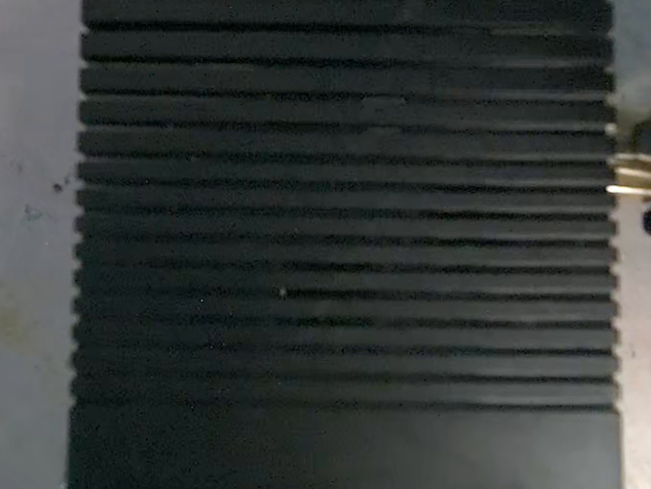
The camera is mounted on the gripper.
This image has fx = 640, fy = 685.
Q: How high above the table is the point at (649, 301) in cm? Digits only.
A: 0.0
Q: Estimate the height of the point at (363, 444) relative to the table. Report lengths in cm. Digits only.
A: 6.2
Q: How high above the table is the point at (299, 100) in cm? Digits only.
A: 6.2
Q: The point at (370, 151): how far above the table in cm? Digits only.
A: 6.2
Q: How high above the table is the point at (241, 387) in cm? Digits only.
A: 6.1
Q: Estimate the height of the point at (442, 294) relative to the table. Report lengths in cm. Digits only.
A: 6.1
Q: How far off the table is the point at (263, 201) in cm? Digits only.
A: 6.2
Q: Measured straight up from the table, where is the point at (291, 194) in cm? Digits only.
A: 6.2
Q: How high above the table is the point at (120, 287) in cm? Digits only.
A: 6.0
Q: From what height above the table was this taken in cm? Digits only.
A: 13.9
